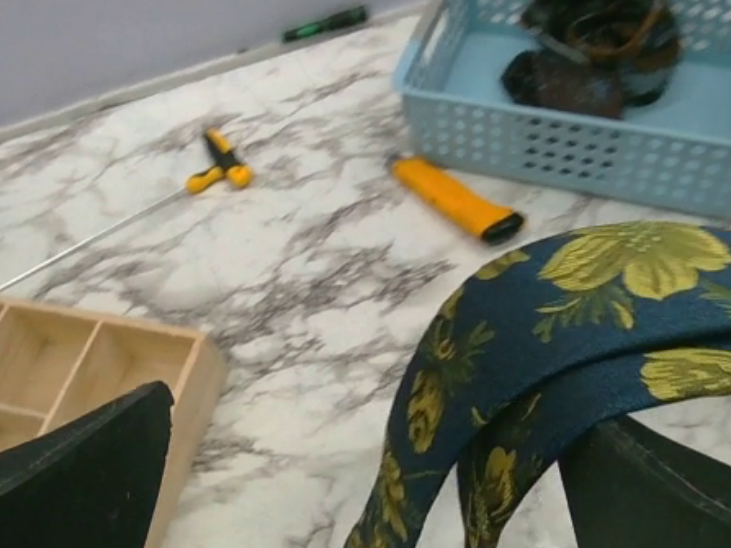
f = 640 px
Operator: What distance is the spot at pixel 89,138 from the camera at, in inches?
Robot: 26 inches
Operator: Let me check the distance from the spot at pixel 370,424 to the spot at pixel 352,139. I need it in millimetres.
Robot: 284 millimetres
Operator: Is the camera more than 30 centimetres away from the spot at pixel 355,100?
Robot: Yes
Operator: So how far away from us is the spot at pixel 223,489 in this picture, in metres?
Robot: 0.42 metres
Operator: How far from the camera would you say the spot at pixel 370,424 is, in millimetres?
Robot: 439 millimetres
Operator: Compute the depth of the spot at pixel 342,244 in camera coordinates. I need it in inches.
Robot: 21 inches
